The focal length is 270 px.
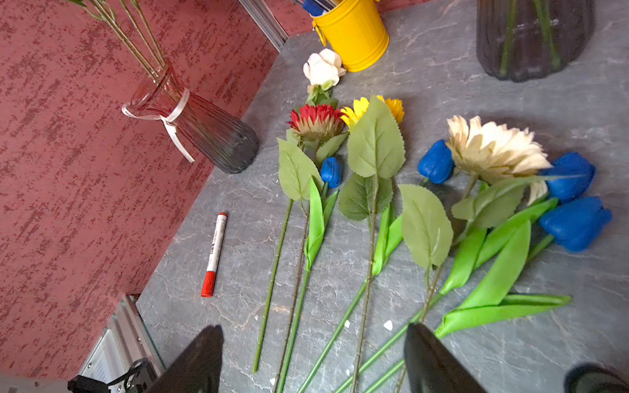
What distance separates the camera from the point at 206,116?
1.615 feet

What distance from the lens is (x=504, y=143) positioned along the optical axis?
9.28 inches

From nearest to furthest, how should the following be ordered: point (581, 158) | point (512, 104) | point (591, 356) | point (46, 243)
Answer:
point (591, 356) → point (581, 158) → point (512, 104) → point (46, 243)

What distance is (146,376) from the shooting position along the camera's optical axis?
456 millimetres

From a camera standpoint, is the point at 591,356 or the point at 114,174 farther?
the point at 114,174

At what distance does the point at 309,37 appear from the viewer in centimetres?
65.6

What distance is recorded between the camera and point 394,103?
13.74 inches

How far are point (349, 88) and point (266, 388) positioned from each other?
1.445 ft

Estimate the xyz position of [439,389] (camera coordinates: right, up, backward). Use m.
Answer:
(0.032, -0.047, -0.074)

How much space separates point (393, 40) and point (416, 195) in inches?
12.15

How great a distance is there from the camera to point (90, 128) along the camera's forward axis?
521mm

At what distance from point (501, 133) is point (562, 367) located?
0.567 ft

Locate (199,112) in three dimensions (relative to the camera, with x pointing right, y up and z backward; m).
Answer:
(-0.206, 0.142, -0.484)

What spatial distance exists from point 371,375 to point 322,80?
1.385ft

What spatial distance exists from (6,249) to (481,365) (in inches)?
28.69

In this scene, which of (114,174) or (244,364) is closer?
(244,364)

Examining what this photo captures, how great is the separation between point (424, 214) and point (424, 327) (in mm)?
221

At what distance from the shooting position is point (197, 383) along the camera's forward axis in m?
0.079

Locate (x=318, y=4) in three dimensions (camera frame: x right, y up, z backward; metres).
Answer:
(0.006, 0.280, -0.419)

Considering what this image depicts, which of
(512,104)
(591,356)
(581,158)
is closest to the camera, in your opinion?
(591,356)

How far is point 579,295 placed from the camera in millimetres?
223

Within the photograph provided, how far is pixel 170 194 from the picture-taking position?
2.156 feet
